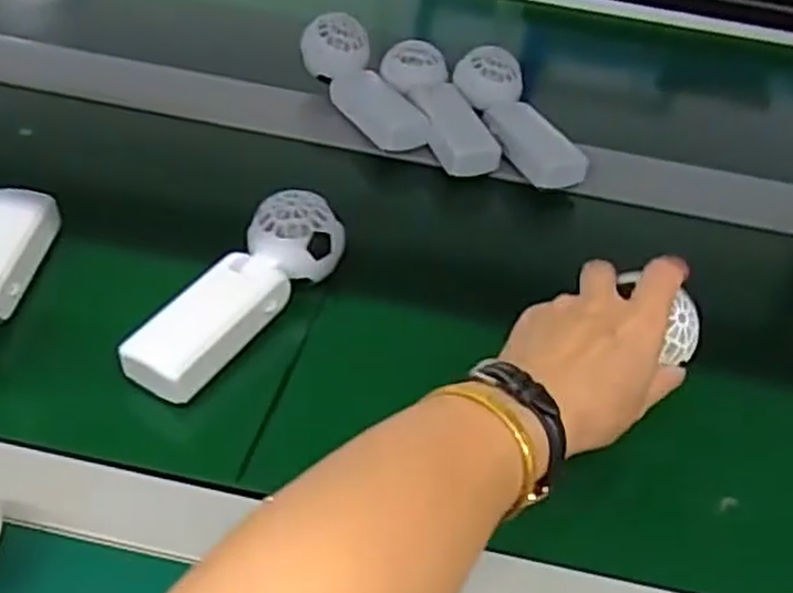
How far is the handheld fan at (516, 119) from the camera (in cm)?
66.5
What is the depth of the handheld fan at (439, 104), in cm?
67.2
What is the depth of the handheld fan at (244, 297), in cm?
47.0
